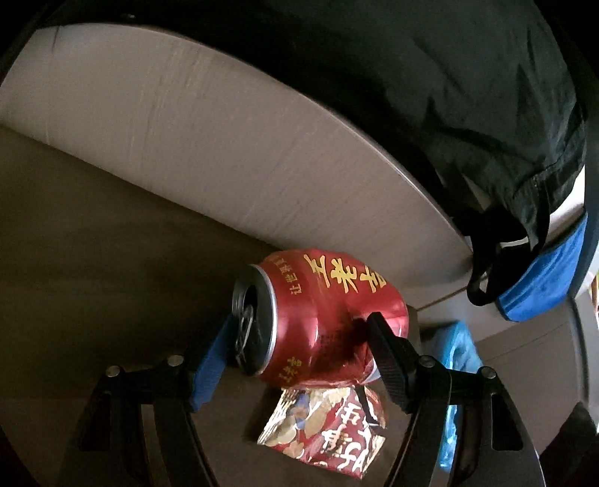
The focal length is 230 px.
Q: what depth is the spot at column 121, row 204 at
(A) 0.063 metres
(B) 0.110 metres
A: B
Q: For my depth test, please say which of the spot at column 227, row 281 and the spot at column 110, row 258 is the farther object.
(A) the spot at column 110, row 258
(B) the spot at column 227, row 281
A: B
Q: Which is the more distant of the spot at column 119, row 186 and the spot at column 205, row 81?
(A) the spot at column 119, row 186
(B) the spot at column 205, row 81
A: A
Q: How far into the scene is the spot at column 341, row 144, counting from the camera?
(A) 0.375 metres
(B) 0.200 metres
(C) 0.057 metres
(D) 0.107 metres
A: D
Q: The spot at column 219, row 213 is how far from the camera?
(A) 0.071 metres
(B) 0.321 metres
(C) 0.685 metres
(D) 0.151 metres
A: D
Q: Tell me the distance between the spot at column 219, row 213 and the spot at column 121, row 204.
(A) 0.069 metres
(B) 0.037 metres
A: A
